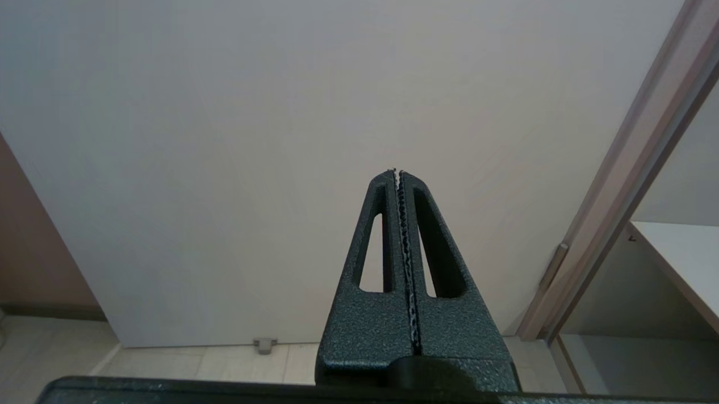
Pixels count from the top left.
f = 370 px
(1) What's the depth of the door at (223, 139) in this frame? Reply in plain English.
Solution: Approximately 521 millimeters.
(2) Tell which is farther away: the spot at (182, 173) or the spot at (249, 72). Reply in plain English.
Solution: The spot at (182, 173), I'd say.
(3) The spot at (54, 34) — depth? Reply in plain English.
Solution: Roughly 432 millimeters.
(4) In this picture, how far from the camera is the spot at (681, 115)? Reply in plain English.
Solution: 497 millimeters from the camera.
